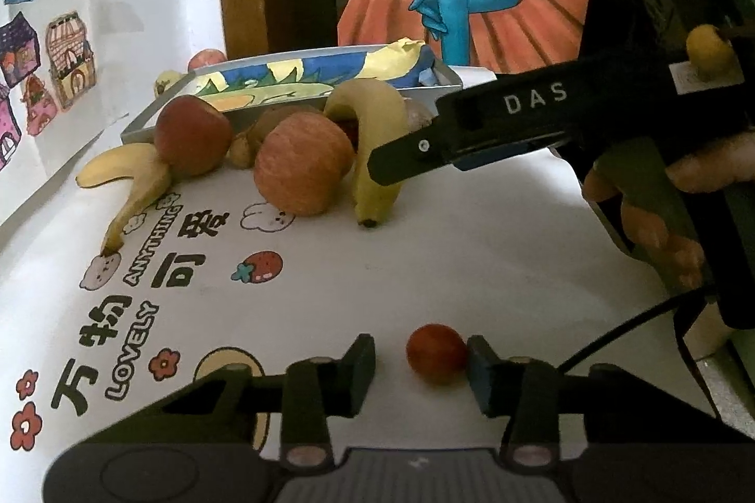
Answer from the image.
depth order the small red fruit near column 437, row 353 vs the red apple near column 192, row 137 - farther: the red apple
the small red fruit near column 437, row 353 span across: 0.03 meters
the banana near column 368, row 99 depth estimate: 0.25 meters
